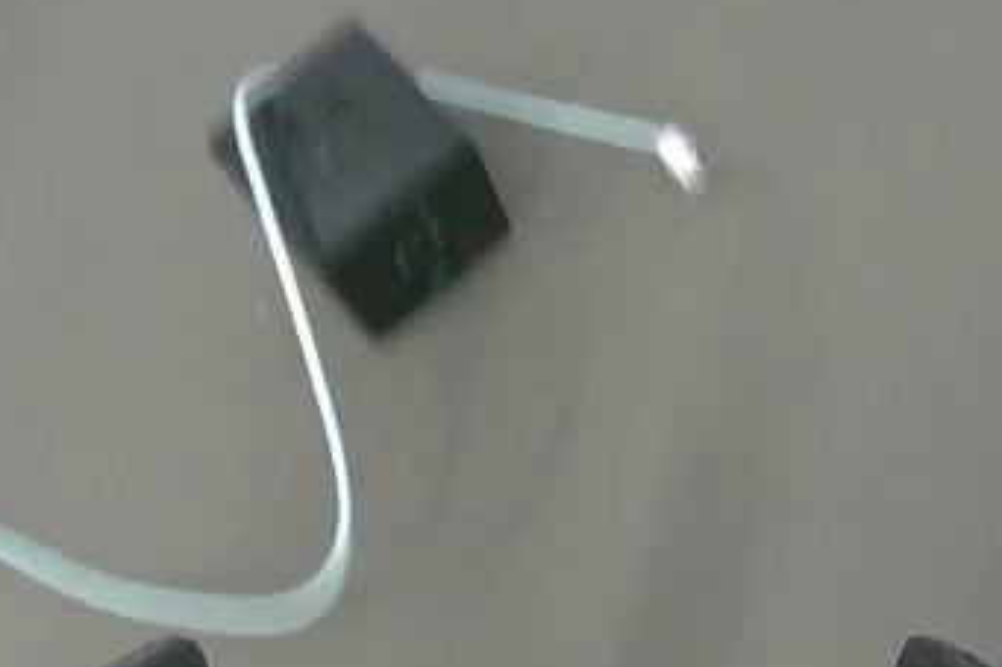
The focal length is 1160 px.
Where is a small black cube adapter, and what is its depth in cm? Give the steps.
Position in the image: (380, 189)
Edges: (280, 80), (457, 278)
Size in pixels = sqrt((457 - 280)^2 + (278 - 80)^2) = 266 px
True size ≈ 7.7 cm
Distance = focal length * true size / size in pixels = 1160 * 7.7 / 266 = 33.6 cm
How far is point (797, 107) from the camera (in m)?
0.38
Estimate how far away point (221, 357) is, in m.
0.38
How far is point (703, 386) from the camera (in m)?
0.36
